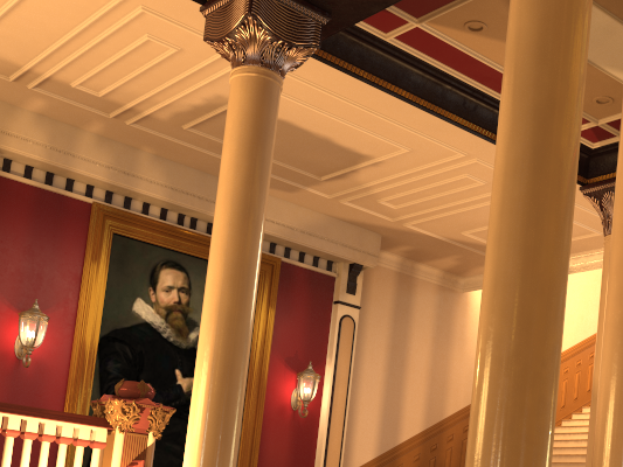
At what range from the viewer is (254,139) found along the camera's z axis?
7253 millimetres

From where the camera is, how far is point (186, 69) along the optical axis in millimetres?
9817

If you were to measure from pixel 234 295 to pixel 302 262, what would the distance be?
659 cm

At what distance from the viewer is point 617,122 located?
9.36 metres

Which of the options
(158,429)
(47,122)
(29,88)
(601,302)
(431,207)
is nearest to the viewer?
(158,429)

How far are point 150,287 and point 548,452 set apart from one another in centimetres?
868

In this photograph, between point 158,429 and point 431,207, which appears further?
point 431,207

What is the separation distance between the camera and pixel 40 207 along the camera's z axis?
1154 cm

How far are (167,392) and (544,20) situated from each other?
851 centimetres

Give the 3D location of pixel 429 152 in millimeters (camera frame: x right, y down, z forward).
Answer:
(1222, -830, 10924)

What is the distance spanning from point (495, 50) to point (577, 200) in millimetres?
3773

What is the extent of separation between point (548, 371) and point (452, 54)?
5042 millimetres

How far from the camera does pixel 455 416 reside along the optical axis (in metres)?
15.0

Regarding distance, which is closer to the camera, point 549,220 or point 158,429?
point 549,220

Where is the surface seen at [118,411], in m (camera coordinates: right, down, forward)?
(-1.41, 1.32, 7.60)

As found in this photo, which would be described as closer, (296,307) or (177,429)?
(177,429)

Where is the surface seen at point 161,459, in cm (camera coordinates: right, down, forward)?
(-172, 261, 1177)

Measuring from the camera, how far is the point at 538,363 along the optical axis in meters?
3.93

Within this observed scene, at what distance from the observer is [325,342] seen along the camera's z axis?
13.5m

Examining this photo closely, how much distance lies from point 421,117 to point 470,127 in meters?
0.98

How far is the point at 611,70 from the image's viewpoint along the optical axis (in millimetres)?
8464

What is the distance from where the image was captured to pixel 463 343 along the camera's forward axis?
50.3 feet

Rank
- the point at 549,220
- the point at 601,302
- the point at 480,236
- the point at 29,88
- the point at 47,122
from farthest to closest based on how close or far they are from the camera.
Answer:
the point at 480,236 > the point at 47,122 > the point at 29,88 > the point at 601,302 > the point at 549,220
